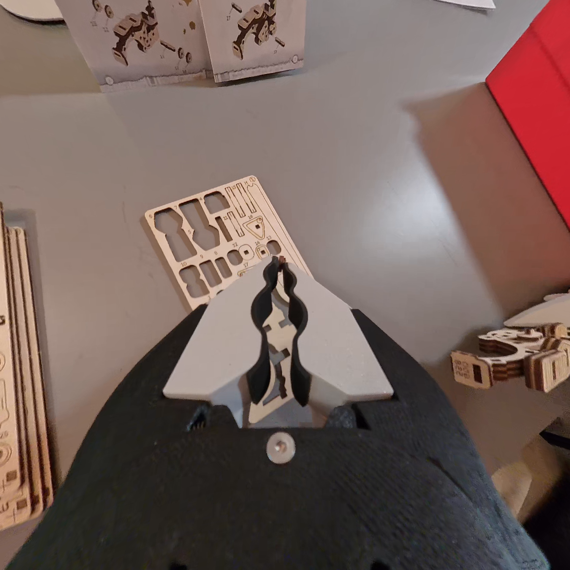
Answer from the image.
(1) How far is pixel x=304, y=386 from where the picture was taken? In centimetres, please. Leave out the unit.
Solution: 7.3
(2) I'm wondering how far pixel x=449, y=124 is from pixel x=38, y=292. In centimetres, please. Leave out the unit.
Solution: 39.7
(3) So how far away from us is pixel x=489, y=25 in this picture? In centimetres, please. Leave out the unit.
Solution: 31.8
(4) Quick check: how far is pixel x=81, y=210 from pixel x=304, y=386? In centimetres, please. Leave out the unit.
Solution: 19.5
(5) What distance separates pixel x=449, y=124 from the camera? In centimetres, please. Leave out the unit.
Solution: 26.2
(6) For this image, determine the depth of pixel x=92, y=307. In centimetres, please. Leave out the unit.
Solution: 15.6
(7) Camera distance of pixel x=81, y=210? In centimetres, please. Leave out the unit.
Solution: 16.8
